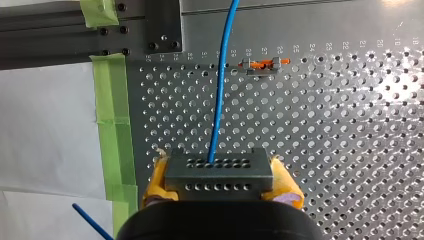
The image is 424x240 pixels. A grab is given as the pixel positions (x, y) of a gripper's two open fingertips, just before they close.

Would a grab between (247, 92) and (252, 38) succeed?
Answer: Yes

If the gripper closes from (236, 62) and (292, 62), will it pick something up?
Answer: Yes

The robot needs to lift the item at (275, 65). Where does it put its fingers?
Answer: [[263, 83], [264, 47]]

